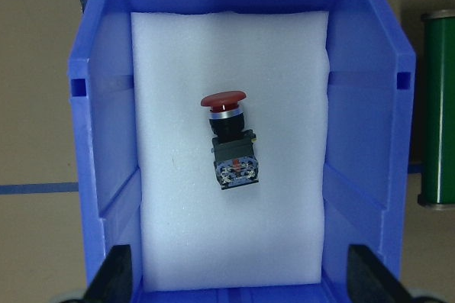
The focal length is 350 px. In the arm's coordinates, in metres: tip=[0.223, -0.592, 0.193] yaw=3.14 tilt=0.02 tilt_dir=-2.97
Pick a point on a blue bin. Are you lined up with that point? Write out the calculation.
Blue bin: at (369, 89)
Spot straight below the gripper: (227, 175)
Error right in the picture ≈ 0.096 m
Error up in the picture ≈ 0.070 m
Picture right, in the arm's axes = (cos(yaw), sin(yaw)) = (cos(3.14), sin(3.14)) = (-1.000, 0.002)
Picture up, in the arm's axes = (-sin(yaw), cos(yaw)) = (-0.002, -1.000)
Move = error right × picture right + error up × picture up = 0.096 × (-1.000, 0.002) + 0.070 × (-0.002, -1.000) = (-0.096, -0.070) m
New position = tip + move = (0.223, -0.592) + (-0.096, -0.070) = (0.127, -0.662) m
Length of the move = √((-0.096)² + (-0.070)²) = 0.119 m
Lined up (within 0.02 m)? 0.119 ≥ 0.02, so no
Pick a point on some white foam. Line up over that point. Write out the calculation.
White foam: at (251, 234)
Spot straight below the gripper: (227, 175)
Error right in the picture ≈ 0.024 m
Error up in the picture ≈ -0.066 m
Picture right, in the arm's axes = (cos(yaw), sin(yaw)) = (cos(3.14), sin(3.14)) = (-1.000, 0.002)
Picture up, in the arm's axes = (-sin(yaw), cos(yaw)) = (-0.002, -1.000)
Move = error right × picture right + error up × picture up = 0.024 × (-1.000, 0.002) + (-0.066) × (-0.002, -1.000) = (-0.024, 0.066) m
New position = tip + move = (0.223, -0.592) + (-0.024, 0.066) = (0.199, -0.526) m
Length of the move = √((-0.024)² + 0.066²) = 0.070 m
Lined up before the move (within 0.02 m)? 0.070 ≥ 0.02, so no
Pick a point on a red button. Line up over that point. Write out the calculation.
Red button: at (224, 101)
Spot straight below the gripper: (227, 175)
Error right in the picture ≈ -0.002 m
Error up in the picture ≈ 0.063 m
Picture right, in the arm's axes = (cos(yaw), sin(yaw)) = (cos(3.14), sin(3.14)) = (-1.000, 0.002)
Picture up, in the arm's axes = (-sin(yaw), cos(yaw)) = (-0.002, -1.000)
Move = error right × picture right + error up × picture up = -0.002 × (-1.000, 0.002) + 0.063 × (-0.002, -1.000) = (0.002, -0.063) m
New position = tip + move = (0.223, -0.592) + (0.002, -0.063) = (0.225, -0.655) m
Length of the move = √(0.002² + (-0.063)²) = 0.063 m
Lined up before the move (within 0.02 m)? 0.063 ≥ 0.02, so no
